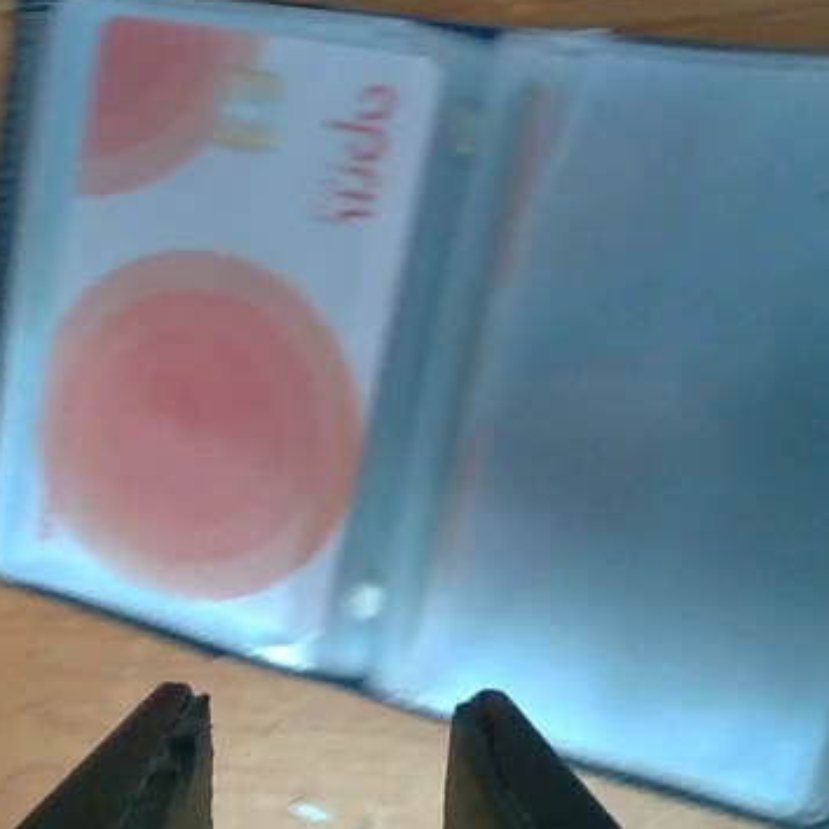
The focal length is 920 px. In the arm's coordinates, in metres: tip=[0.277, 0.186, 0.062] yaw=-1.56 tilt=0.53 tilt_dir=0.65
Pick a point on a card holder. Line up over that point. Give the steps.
Card holder: at (469, 429)
Going straight down, the gripper lands at: (427, 626)
Offset right in the image ≈ 0.006 m
Offset up in the image ≈ 0.028 m
Image right, in the arm's axes = (cos(yaw), sin(yaw)) = (cos(-1.56), sin(-1.56)) = (0.011, -1.000)
Image up, in the arm's axes = (-sin(yaw), cos(yaw)) = (1.000, 0.011)
Move = offset right × image right + offset up × image up = 0.006 × (0.011, -1.000) + 0.028 × (1.000, 0.011) = (0.028, -0.006) m
New position = tip + move = (0.277, 0.186) + (0.028, -0.006) = (0.305, 0.180) m
Distance to move = √(0.028² + (-0.006)²) = 0.029 m
Lined up to begin with (within 0.02 m)? 0.029 ≥ 0.02, so no
